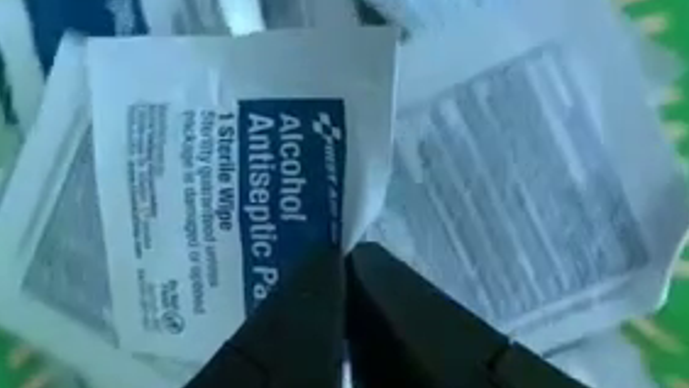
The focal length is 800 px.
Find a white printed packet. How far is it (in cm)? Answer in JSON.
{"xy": [541, 203], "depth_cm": 11.8}
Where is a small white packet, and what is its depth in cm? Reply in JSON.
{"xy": [243, 120], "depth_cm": 11.0}
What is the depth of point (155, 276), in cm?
11.6
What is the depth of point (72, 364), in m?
0.124
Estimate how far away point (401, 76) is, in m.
0.114
